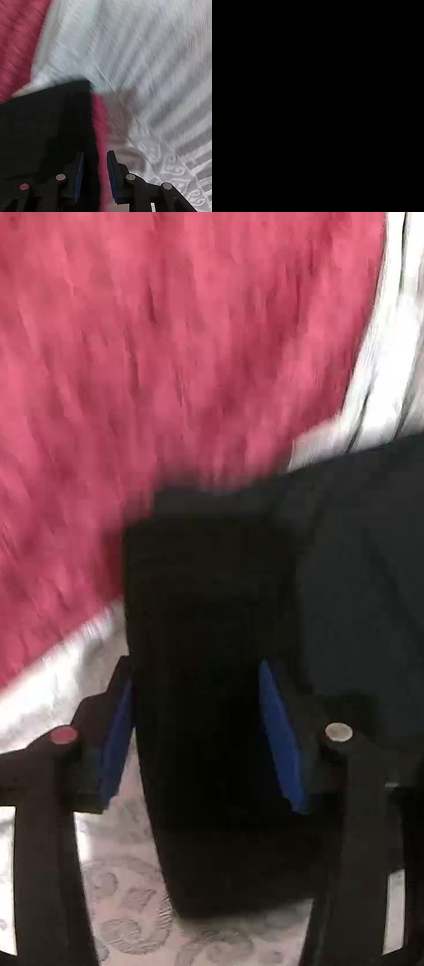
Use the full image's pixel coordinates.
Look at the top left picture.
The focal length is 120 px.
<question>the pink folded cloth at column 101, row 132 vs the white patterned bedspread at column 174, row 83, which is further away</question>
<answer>pink folded cloth</answer>
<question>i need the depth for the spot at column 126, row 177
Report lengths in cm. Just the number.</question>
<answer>7.2</answer>
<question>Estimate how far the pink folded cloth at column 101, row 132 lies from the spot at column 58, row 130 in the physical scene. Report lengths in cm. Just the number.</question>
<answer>5.6</answer>
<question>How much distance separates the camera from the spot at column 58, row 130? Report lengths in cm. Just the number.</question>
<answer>14.8</answer>
